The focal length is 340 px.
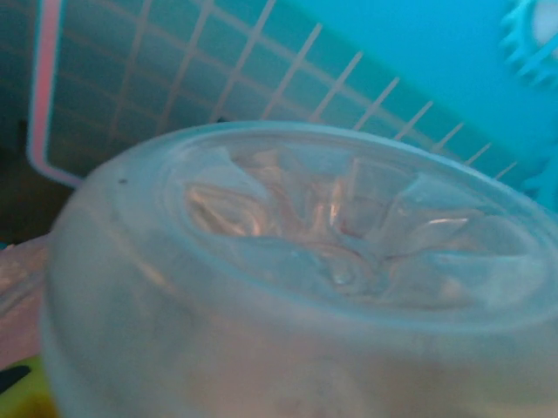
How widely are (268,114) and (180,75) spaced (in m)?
0.078

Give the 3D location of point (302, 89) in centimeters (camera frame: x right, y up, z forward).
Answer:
(2.0, 9.7, 27.6)

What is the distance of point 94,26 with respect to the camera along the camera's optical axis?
0.247 m

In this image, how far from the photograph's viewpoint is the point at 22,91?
0.283 metres

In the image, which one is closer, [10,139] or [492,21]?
[492,21]

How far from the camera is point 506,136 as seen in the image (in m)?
0.298

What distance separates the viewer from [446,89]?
0.271 metres

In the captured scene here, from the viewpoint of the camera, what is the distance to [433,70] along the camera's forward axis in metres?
0.262

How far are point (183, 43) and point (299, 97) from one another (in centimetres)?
9.8

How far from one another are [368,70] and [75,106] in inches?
9.79

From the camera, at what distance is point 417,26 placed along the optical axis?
24.1 cm

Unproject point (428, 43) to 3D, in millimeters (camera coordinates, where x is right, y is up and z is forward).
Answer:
(111, 122, 248)

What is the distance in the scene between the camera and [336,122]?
295mm

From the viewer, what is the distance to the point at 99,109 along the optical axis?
0.293 m

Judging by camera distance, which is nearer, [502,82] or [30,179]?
[502,82]

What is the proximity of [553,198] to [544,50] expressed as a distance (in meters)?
0.166

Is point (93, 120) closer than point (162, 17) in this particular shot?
No
